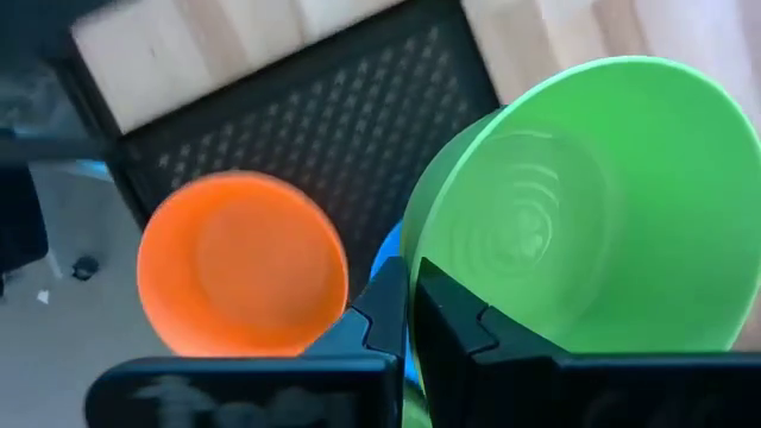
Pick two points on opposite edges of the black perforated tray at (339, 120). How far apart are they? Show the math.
Real size ≈ 14.2 cm
Edge pixels: (274, 64), (369, 264)
Size in the image = √((369 - 274)² + (264 - 64)²) = 221 px
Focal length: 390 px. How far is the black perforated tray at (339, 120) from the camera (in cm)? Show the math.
Distance from the camera = focal length × real size / size in the image = 390 × 14.2 / 221 = 25.1 cm
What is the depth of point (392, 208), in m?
0.26
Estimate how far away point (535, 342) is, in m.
0.06
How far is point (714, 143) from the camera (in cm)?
11.3
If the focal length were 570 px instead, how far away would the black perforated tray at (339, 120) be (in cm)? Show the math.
Distance from the camera = focal length × real size / size in the image = 570 × 14.2 / 221 = 36.6 cm
